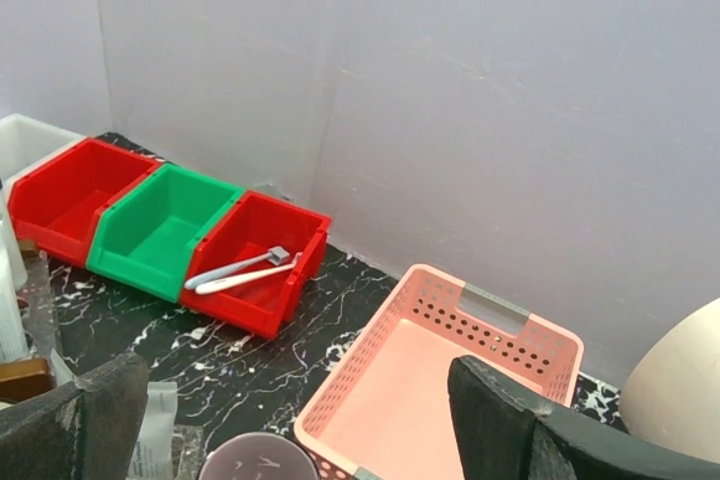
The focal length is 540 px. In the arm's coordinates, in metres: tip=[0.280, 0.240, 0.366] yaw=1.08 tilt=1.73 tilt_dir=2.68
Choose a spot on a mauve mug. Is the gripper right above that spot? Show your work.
Mauve mug: pixel (258, 474)
Where the gripper would land: below the picture
Offset right in the picture ≈ -0.005 m
Offset up in the picture ≈ 0.135 m
Picture right, in the arm's axes = (cos(yaw), sin(yaw)) = (cos(1.08), sin(1.08)) = (0.471, 0.882)
Picture up, in the arm's axes = (-sin(yaw), cos(yaw)) = (-0.882, 0.471)
Move = offset right * picture right + offset up * picture up = -0.005 * (0.471, 0.882) + 0.135 * (-0.882, 0.471) = (-0.121, 0.059) m
Target = tip + move = (0.280, 0.240) + (-0.121, 0.059) = (0.159, 0.299) m
Length of the move = sqrt((-0.121)^2 + 0.059^2) = 0.135 m
Lined up (within 0.02 m)? 0.135 >= 0.02, so no
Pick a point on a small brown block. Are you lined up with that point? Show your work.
Small brown block: pixel (17, 381)
Where the gripper would land: below the picture
Offset right in the picture ≈ -0.212 m
Offset up in the picture ≈ 0.197 m
Picture right, in the arm's axes = (cos(yaw), sin(yaw)) = (cos(1.08), sin(1.08)) = (0.471, 0.882)
Picture up, in the arm's axes = (-sin(yaw), cos(yaw)) = (-0.882, 0.471)
Move = offset right * picture right + offset up * picture up = -0.212 * (0.471, 0.882) + 0.197 * (-0.882, 0.471) = (-0.274, -0.094) m
Target = tip + move = (0.280, 0.240) + (-0.274, -0.094) = (0.006, 0.146) m
Length of the move = sqrt((-0.274)^2 + (-0.094)^2) = 0.290 m
Lined up (within 0.02 m)? 0.290 >= 0.02, so no
